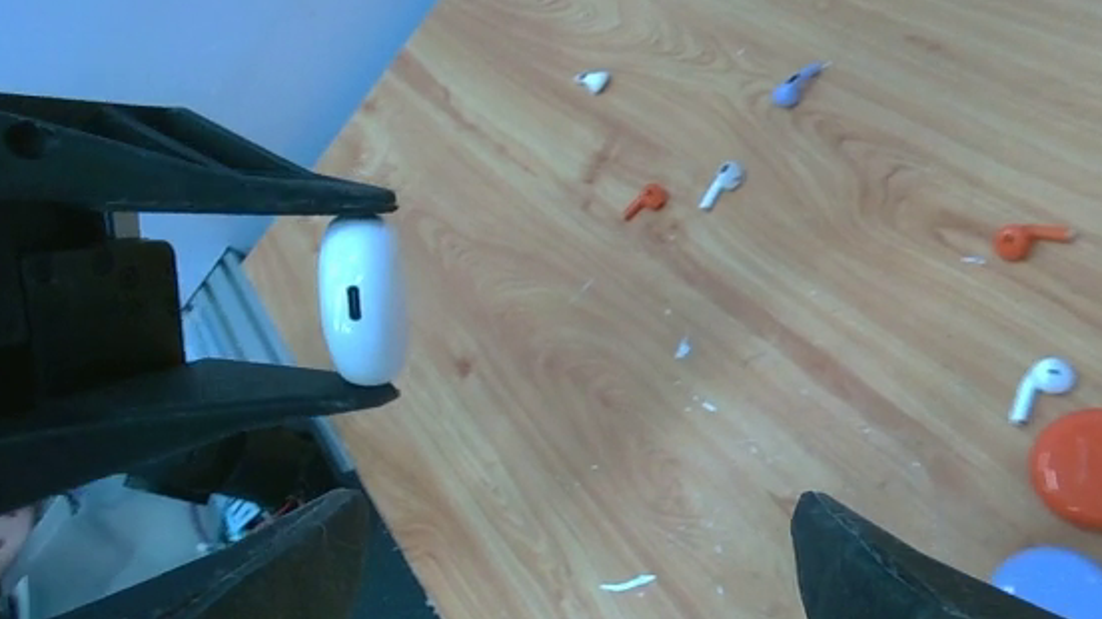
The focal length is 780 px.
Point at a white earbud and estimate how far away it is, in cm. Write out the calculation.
Location: (1053, 376)
Endpoints: (1013, 405), (1071, 363)
Apparent size = √((1071 - 1013)² + (405 - 363)²) = 72 px
Actual size ≈ 2.9 cm
Depth = focal length × actual size / apparent size = 780 × 2.9 / 72 = 31.4 cm
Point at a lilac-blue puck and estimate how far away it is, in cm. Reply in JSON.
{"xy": [1059, 580], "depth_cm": 30.2}
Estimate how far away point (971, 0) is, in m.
0.42
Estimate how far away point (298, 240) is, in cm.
72.6
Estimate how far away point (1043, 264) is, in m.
0.36
